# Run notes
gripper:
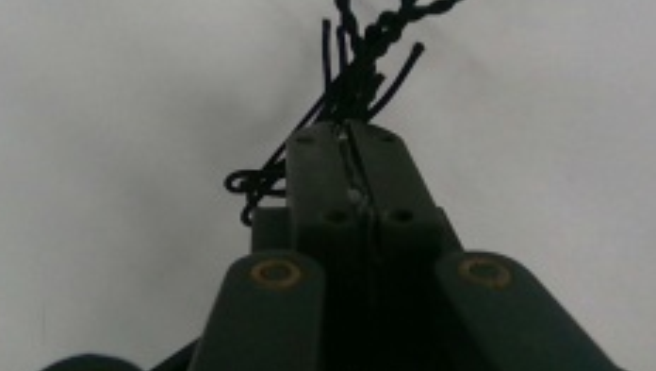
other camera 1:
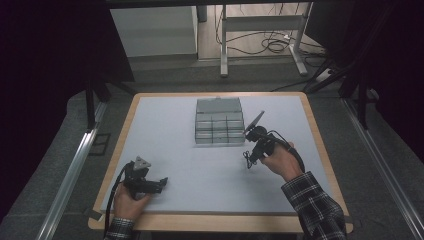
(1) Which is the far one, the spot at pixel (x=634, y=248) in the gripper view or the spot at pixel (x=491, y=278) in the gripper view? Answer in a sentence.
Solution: The spot at pixel (x=634, y=248) in the gripper view is the more distant one.
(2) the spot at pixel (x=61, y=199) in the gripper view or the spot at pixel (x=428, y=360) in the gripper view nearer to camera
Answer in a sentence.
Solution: The nearer one is the spot at pixel (x=428, y=360) in the gripper view.
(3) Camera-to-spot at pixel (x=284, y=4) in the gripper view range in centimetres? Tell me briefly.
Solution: Maybe 15.2cm.
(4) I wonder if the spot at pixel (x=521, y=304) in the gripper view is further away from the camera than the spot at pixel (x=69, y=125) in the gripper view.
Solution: no
